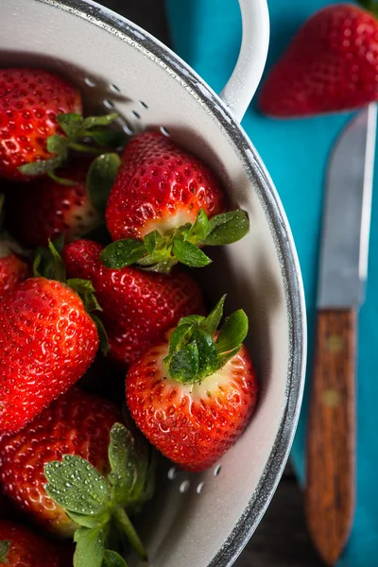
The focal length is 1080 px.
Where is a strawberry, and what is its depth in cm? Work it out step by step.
Pixel: (194, 388)
Edges: (171, 458), (222, 298)
Size in pixels = sqrt((222 - 171)^2 + (458 - 298)^2) = 168 px
True size: about 4.5 cm
Depth = focal length * true size / size in pixels = 1080 * 4.5 / 168 = 28.9 cm
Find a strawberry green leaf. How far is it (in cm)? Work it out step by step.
Pixel: (129, 466)
Edges: (124, 425), (134, 503)
Size in pixels = sqrt((134 - 124)^2 + (503 - 425)^2) = 79 px
True size: about 2.2 cm
Depth = focal length * true size / size in pixels = 1080 * 2.2 / 79 = 30.1 cm
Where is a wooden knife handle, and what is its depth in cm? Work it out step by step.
Pixel: (333, 434)
Edges: (329, 564), (336, 311)
Size in pixels = sqrt((336 - 329)^2 + (564 - 311)^2) = 253 px
True size: about 9.6 cm
Depth = focal length * true size / size in pixels = 1080 * 9.6 / 253 = 41.0 cm
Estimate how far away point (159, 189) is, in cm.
29.0
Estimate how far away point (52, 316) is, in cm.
28.7
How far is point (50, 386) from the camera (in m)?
0.296
